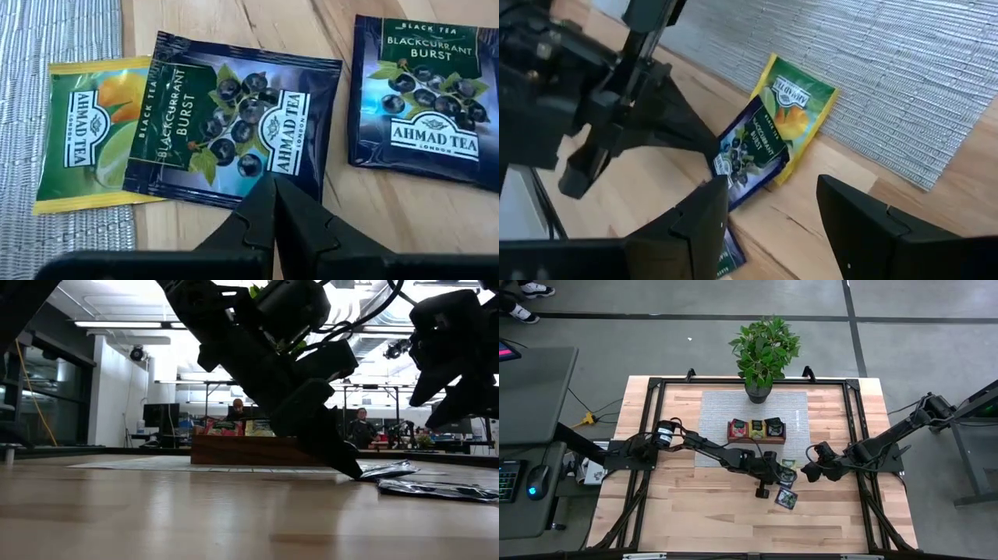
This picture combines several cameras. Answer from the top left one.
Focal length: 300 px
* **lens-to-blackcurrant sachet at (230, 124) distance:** 0.120 m.
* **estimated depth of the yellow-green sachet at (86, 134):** 0.127 m.
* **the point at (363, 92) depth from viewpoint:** 0.122 m.
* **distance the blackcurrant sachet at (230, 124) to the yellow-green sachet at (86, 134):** 0.063 m.
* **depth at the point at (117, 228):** 0.112 m.
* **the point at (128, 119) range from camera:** 0.127 m.
